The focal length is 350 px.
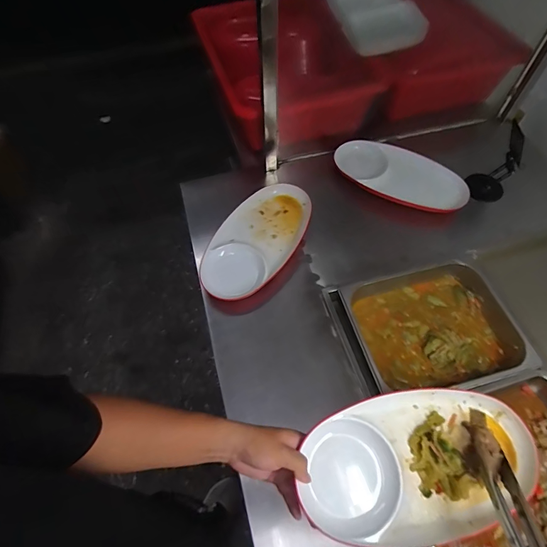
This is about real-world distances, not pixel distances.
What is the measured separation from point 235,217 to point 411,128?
60.0cm

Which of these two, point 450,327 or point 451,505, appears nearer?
point 451,505

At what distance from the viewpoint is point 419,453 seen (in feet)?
1.607

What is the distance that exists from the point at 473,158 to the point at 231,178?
0.736m

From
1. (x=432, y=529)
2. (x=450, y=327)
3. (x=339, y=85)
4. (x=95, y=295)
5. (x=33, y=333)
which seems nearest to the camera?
(x=432, y=529)

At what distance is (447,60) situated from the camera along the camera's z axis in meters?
0.938

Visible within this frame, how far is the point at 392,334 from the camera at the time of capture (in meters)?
0.752

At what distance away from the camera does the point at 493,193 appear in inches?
34.53

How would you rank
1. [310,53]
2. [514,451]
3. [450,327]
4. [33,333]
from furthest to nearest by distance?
[33,333]
[310,53]
[450,327]
[514,451]

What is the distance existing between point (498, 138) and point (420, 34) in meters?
0.382

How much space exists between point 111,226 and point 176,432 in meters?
1.535

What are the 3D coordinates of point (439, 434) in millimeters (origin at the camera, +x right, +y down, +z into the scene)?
(232, 224, 490)

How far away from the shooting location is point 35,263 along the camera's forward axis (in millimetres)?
1625

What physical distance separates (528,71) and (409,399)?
2.982 feet

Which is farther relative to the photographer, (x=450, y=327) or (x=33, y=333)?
(x=33, y=333)

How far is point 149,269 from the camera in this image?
1.697 metres

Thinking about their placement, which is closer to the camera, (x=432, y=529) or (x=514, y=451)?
(x=432, y=529)

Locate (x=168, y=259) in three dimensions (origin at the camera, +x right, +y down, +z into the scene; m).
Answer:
(-0.511, -0.066, 1.704)

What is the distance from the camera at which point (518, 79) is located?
928mm

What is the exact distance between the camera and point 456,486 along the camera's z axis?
18.74 inches

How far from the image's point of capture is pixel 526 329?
865 millimetres

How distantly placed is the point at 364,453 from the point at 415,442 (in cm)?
7.8

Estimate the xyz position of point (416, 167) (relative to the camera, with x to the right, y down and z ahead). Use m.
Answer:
(0.354, -0.262, 0.868)
